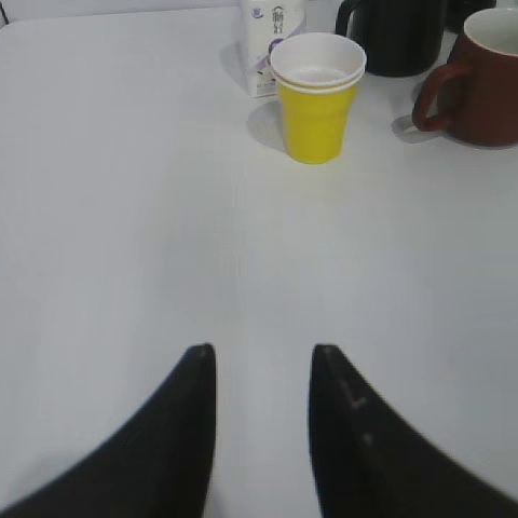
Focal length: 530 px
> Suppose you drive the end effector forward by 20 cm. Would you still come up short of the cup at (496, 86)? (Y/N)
Y
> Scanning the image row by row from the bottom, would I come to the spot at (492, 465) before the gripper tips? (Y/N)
Y
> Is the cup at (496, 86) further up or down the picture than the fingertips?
Up
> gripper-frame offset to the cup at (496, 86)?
Right by 183 mm, then up by 39 mm, then forward by 322 mm
